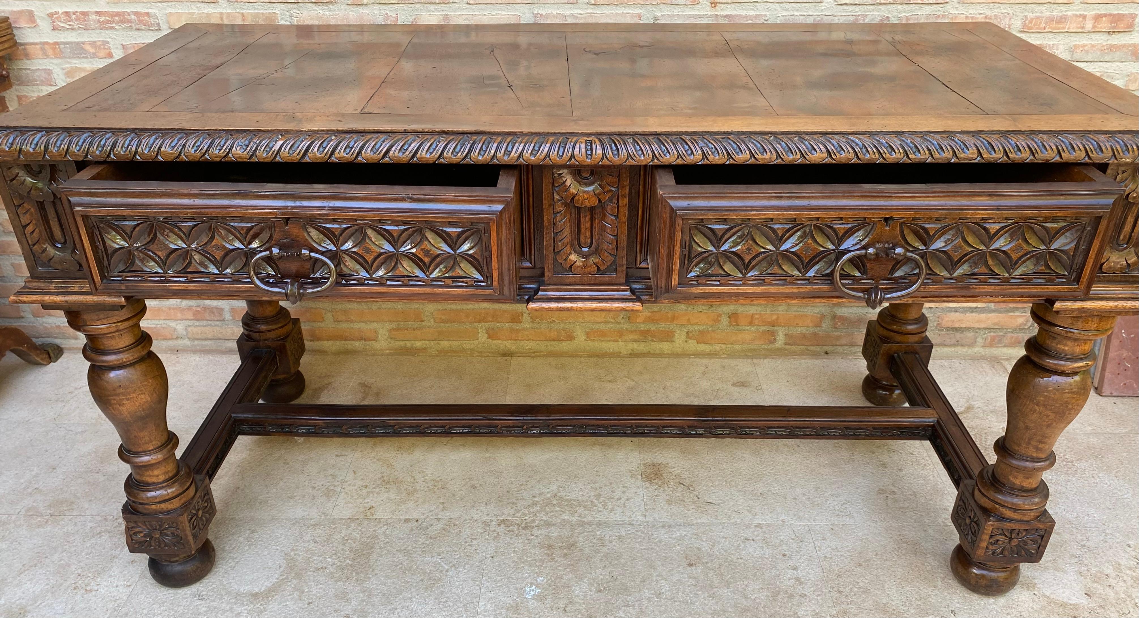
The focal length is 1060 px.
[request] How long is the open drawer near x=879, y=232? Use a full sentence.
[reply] Based on the photo, the length of the open drawer near x=879, y=232 is estimated at 0.6 m.
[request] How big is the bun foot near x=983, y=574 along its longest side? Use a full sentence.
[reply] The physical length of the bun foot near x=983, y=574 comes to roughly 0.1 m.
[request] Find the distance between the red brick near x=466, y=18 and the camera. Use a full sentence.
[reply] The distance from the camera to the red brick near x=466, y=18 is 2.1 m.
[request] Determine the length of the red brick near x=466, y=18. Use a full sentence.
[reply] Physically, the red brick near x=466, y=18 is about 0.2 m in length.
